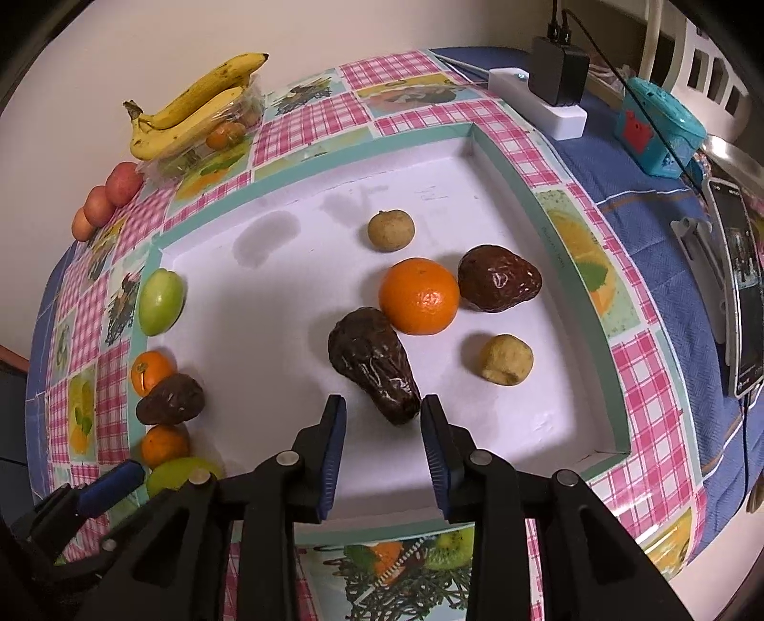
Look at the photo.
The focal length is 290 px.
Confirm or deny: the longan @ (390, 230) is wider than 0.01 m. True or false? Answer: True.
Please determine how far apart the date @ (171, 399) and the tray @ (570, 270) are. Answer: 23.1 cm.
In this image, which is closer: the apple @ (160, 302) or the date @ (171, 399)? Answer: The date.
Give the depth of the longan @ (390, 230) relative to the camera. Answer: 15.5 cm.
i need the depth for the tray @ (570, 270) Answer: 12.3 cm.
